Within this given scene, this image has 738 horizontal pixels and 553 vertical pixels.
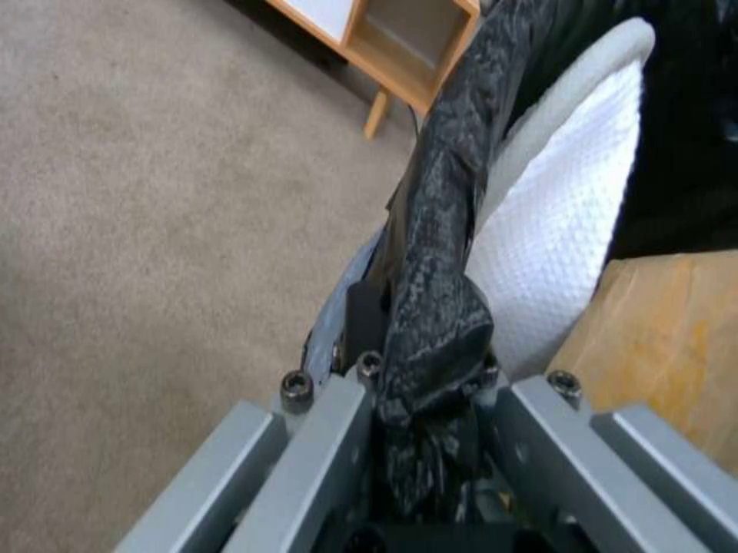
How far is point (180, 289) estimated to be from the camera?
24.11 inches

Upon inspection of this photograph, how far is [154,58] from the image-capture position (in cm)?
88.5

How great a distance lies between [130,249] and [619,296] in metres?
0.677

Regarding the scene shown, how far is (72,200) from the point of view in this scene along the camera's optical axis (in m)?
0.608

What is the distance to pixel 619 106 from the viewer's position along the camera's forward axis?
0.402ft

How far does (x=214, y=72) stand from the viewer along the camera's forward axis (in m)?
0.959

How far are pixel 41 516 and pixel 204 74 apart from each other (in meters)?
0.784

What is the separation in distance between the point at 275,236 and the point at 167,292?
0.229 meters

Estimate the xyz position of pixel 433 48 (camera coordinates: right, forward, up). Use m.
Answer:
(0.210, 1.232, 0.555)

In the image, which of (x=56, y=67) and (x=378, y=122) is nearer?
(x=56, y=67)

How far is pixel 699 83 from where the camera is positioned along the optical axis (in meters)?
0.147

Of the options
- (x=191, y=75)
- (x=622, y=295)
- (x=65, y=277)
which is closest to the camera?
(x=622, y=295)

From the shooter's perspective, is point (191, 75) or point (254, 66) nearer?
point (191, 75)

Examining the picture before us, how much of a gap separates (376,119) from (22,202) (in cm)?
82.6

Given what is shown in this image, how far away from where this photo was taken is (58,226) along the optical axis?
1.887 ft

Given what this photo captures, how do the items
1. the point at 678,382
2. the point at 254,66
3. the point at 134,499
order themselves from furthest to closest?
the point at 254,66 > the point at 134,499 > the point at 678,382

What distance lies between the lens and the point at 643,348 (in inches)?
4.95

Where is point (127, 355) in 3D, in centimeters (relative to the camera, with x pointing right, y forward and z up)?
(-34.3, 52.6, -8.8)

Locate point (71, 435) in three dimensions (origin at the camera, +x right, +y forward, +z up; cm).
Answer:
(-36.4, 45.2, -14.9)

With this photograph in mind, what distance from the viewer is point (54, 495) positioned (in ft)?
1.373

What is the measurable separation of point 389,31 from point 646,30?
4.075 feet

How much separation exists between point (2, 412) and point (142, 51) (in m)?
0.686

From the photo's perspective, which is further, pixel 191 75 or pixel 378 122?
pixel 378 122
